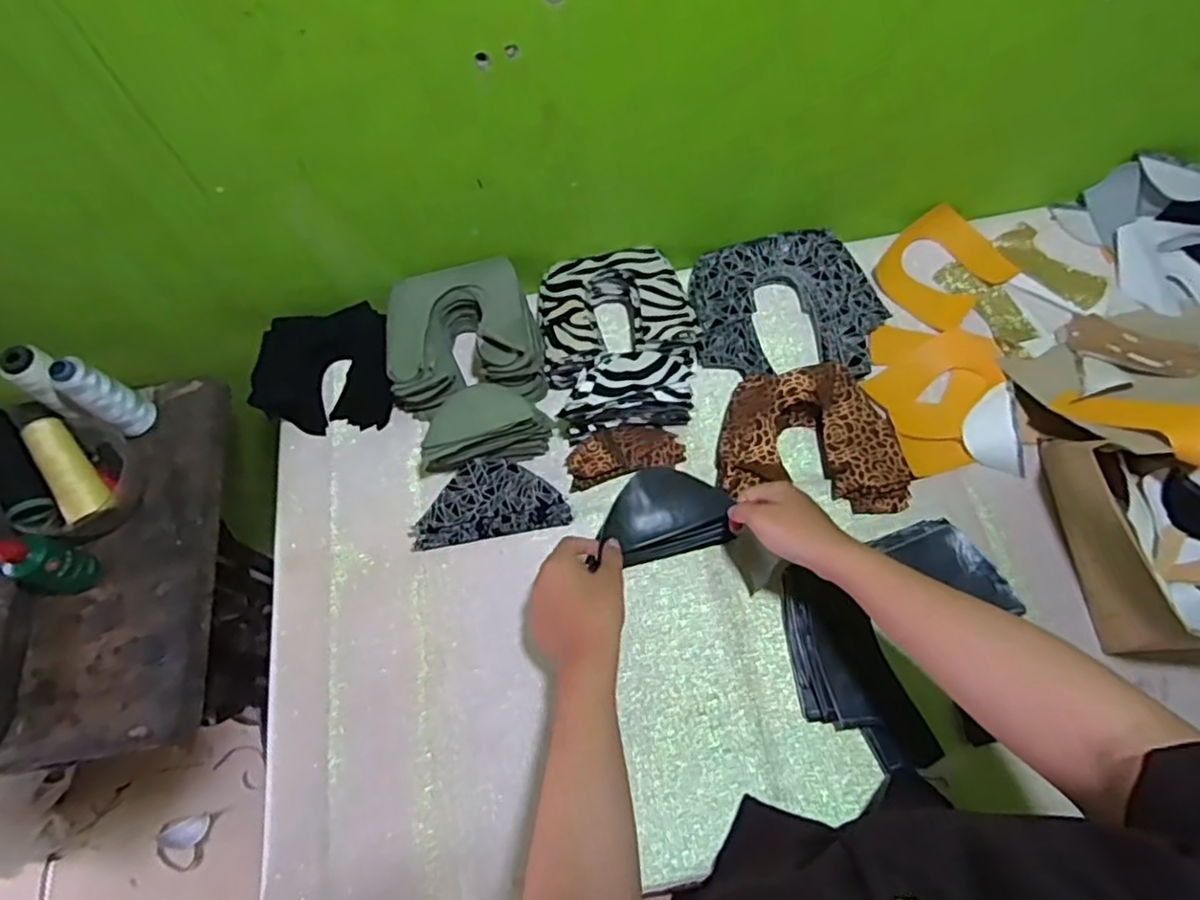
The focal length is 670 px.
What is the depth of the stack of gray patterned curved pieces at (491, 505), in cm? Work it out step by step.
Opposite edges: (410, 536), (570, 506)
Real size ~ 16.2 cm
Size in pixels = sqrt((570 - 410)**2 + (536 - 506)**2) = 163 px
Distance = focal length * real size / size in pixels = 670 * 16.2 / 163 = 66.6 cm
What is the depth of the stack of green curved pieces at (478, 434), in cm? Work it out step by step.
Opposite edges: (421, 444), (553, 423)
Real size ~ 13.5 cm
Size in pixels = sqrt((553 - 421)**2 + (444 - 423)**2) = 134 px
Distance = focal length * real size / size in pixels = 670 * 13.5 / 134 = 67.5 cm
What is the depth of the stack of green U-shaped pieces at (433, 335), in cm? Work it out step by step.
Opposite edges: (385, 336), (541, 336)
Real size ~ 16.7 cm
Size in pixels = 541 - 385 = 156 px
Distance = focal length * real size / size in pixels = 670 * 16.7 / 156 = 71.7 cm
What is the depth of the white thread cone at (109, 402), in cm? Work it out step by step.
Opposite edges: (51, 363), (153, 427)
Real size ~ 12.4 cm
Size in pixels = sqrt((153 - 51)**2 + (427 - 363)**2) = 120 px
Distance = focal length * real size / size in pixels = 670 * 12.4 / 120 = 69.2 cm
